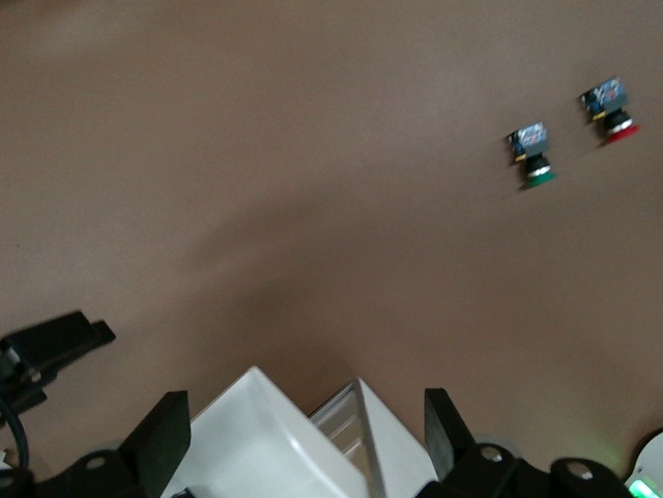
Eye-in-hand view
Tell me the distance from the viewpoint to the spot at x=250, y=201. Roughly 55.4 cm.
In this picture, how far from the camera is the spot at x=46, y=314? Close to 56.6 cm.
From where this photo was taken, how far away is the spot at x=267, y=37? The spot at x=267, y=37 sits about 52.7 cm away.
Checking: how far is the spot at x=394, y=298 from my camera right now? Close to 57.5 cm.
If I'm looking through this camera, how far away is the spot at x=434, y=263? Roughly 57.0 cm.
